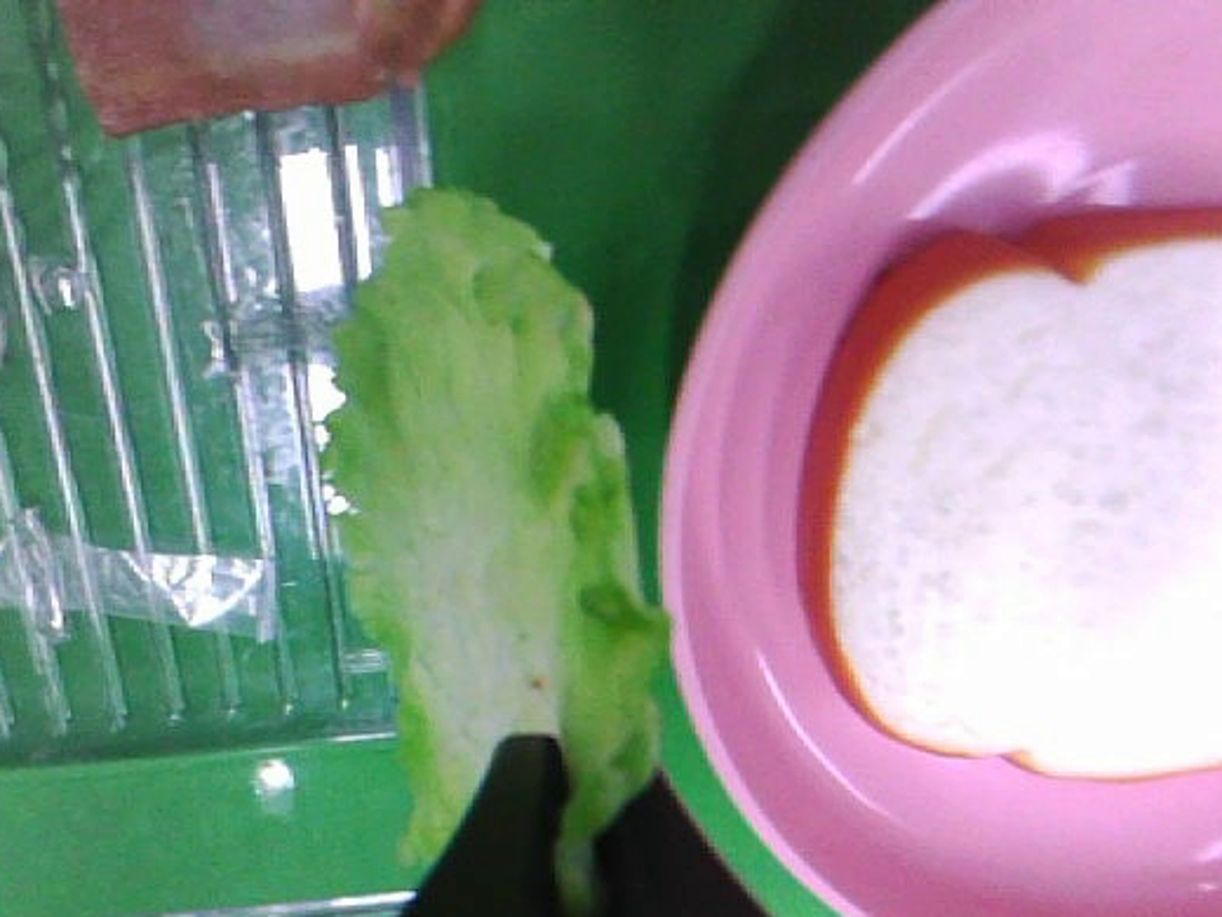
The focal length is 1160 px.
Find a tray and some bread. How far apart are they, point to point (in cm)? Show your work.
Tray: pixel (55, 422), depth: about 20.6 cm
Bread: pixel (1086, 492), depth: about 19.4 cm
Gap in the image plane: about 17.7 cm
Depth gap = 20.6 - 19.4 = 1.2 cm
Straight-line distance = sqrt(gap in the image plane^2 + depth gap^2) = sqrt(17.7^2 + 1.2^2) = 17.7 cm
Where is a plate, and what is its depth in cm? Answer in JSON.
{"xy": [757, 612], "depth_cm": 21.1}
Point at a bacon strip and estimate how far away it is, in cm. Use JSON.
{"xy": [262, 50], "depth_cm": 18.4}
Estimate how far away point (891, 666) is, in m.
0.207
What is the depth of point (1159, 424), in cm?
19.0
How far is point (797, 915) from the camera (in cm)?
25.3
